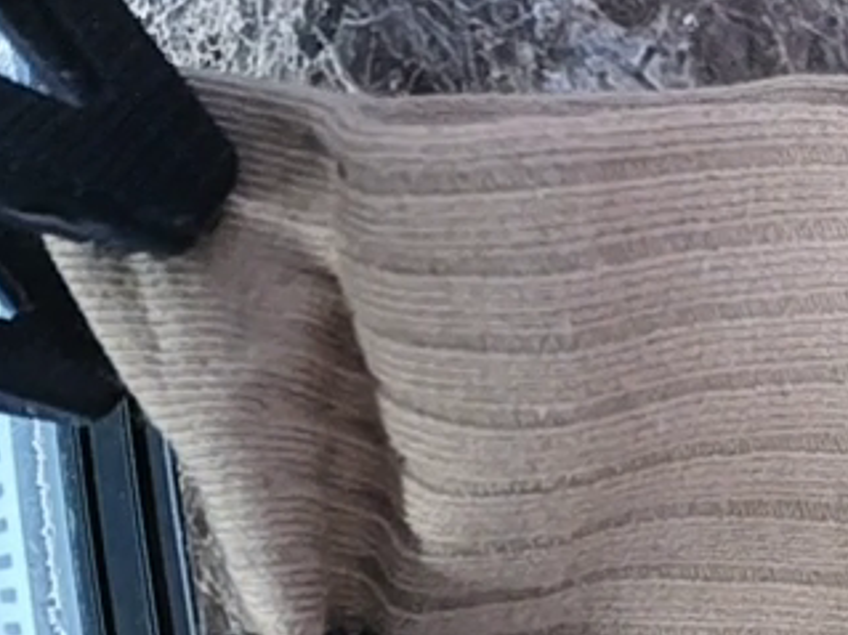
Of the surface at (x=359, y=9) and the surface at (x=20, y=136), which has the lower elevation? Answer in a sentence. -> The one that's lower is the surface at (x=359, y=9).
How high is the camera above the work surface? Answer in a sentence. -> The lens's height over the work surface is 101 mm.
